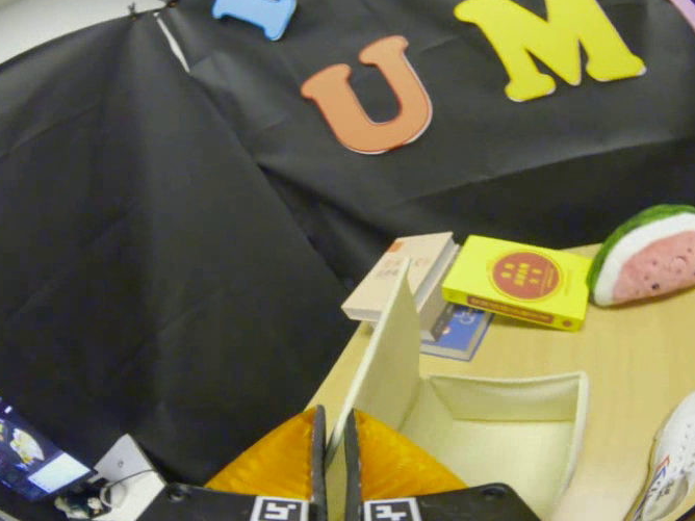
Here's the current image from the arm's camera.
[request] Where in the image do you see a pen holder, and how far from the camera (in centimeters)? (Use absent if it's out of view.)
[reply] absent
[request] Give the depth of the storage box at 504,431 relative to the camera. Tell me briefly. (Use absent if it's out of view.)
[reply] Roughly 36.2 cm.
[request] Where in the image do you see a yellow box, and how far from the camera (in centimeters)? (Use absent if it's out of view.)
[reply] 518,282, 55.0 cm
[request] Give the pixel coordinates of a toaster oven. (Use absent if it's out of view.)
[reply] absent
